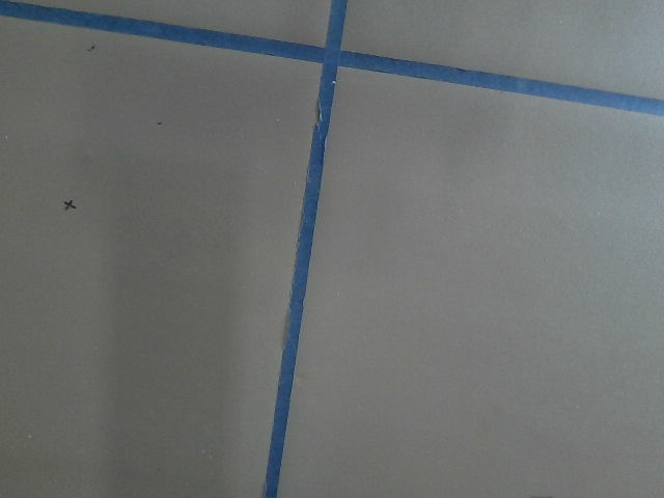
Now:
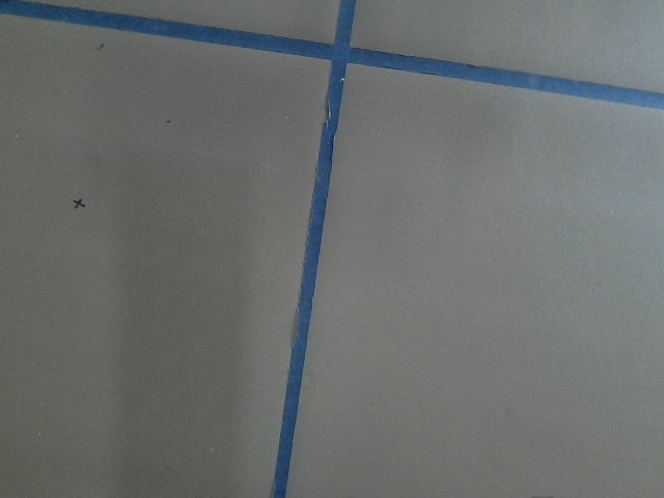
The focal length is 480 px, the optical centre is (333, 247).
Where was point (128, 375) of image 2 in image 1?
[119, 376]
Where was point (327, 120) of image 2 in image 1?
[318, 123]
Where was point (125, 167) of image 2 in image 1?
[116, 169]
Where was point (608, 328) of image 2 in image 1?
[595, 329]
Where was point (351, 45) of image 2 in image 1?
[342, 48]
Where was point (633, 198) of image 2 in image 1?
[620, 201]
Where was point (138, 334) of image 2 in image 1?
[129, 336]
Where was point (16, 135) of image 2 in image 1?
[6, 136]
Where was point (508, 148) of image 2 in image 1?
[498, 151]
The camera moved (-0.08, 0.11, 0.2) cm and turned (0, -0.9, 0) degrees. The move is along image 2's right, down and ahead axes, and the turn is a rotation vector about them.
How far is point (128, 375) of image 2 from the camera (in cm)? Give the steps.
In image 1: (119, 376)
Lens distortion: small
With the camera's turn undone = (119, 376) rotated by (0, 0.9, 0) degrees = (128, 375)
Parallax in x = 128 - 128 = 0 px, too small to triangulate
Depth ~ 35.2 cm
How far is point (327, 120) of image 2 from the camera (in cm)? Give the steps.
In image 1: (318, 123)
Lens distortion: small
With the camera's turn undone = (318, 123) rotated by (0, 0.9, 0) degrees = (326, 123)
Parallax in y = 123 - 120 = 3 px, too small to triangulate
Depth ~ 32.6 cm
